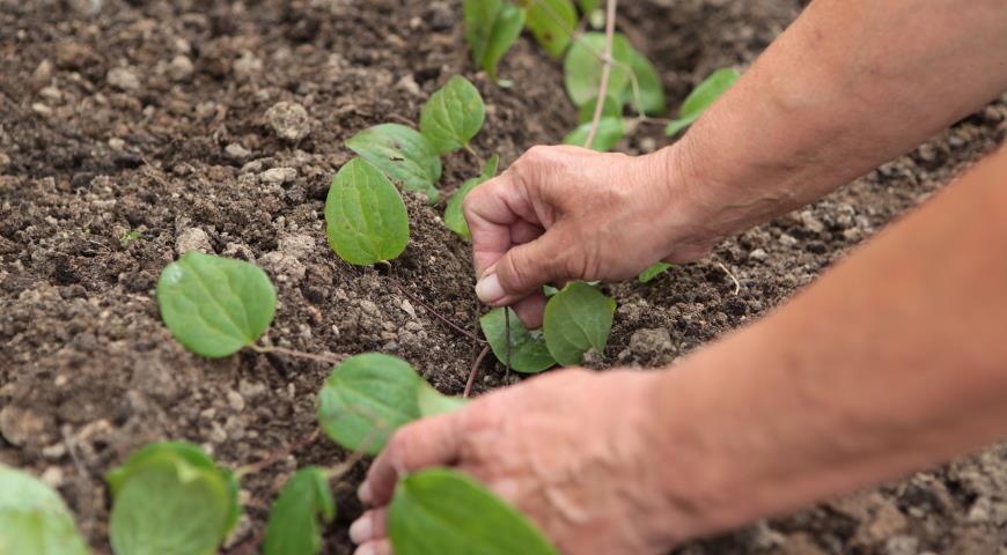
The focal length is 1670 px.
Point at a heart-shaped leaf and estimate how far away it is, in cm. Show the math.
Pixel: (215, 303)
Edges: (157, 289), (272, 316)
Size in the image = sqrt((272 - 157)^2 + (316 - 289)^2) = 118 px
Physical size: about 5.6 cm
Depth = focal length * physical size / size in the image = 1670 * 5.6 / 118 = 79.3 cm
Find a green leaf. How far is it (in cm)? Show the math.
Pixel: (179, 454)
Edges: (126, 459), (239, 485)
Size in the image = sqrt((239 - 126)^2 + (485 - 459)^2) = 116 px
Physical size: about 5.0 cm
Depth = focal length * physical size / size in the image = 1670 * 5.0 / 116 = 72.0 cm
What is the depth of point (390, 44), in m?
1.080
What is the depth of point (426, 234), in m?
0.925
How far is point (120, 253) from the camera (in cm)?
86.7
